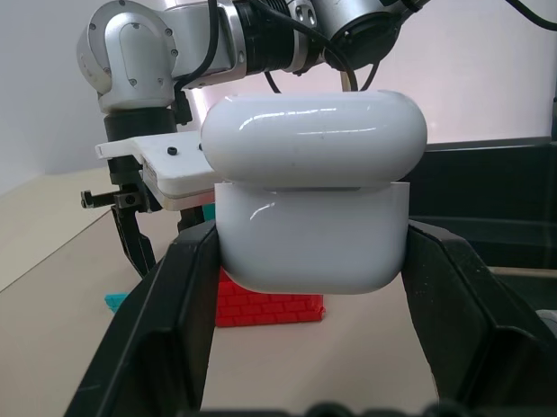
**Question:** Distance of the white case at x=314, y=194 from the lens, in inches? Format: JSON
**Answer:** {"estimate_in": 3.3}

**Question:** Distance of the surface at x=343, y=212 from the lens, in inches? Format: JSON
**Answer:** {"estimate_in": 3.3}

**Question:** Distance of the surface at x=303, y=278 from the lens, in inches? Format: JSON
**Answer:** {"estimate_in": 3.5}

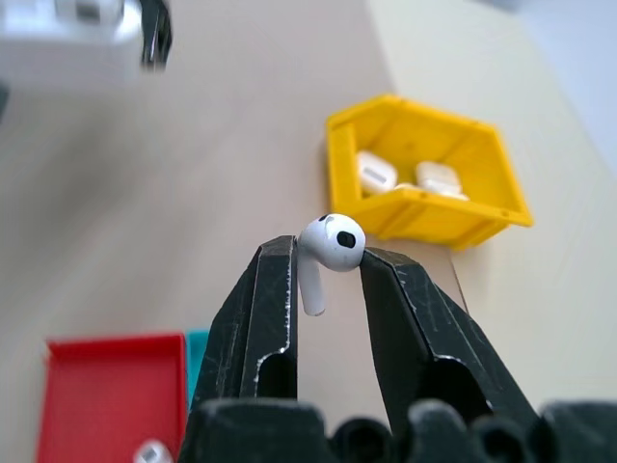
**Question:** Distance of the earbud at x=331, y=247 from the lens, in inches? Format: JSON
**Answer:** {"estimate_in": 3.8}

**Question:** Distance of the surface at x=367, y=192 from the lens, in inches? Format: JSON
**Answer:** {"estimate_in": 14.4}

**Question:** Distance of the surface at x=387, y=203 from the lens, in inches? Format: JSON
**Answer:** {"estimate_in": 12.1}

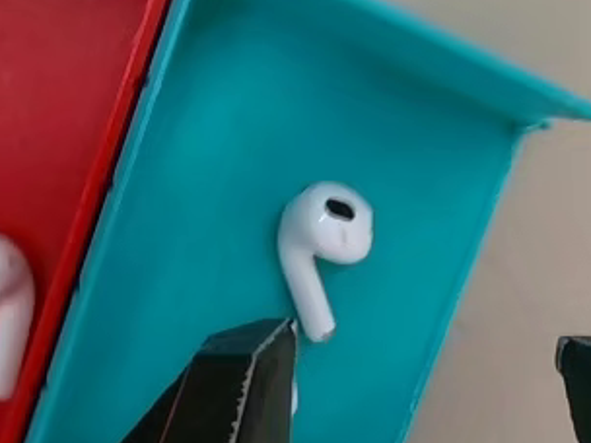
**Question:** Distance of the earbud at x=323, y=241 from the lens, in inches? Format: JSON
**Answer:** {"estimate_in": 5.6}

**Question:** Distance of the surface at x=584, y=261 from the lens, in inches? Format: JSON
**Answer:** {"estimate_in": 6.4}

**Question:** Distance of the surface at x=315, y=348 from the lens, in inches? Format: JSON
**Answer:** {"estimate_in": 6.0}

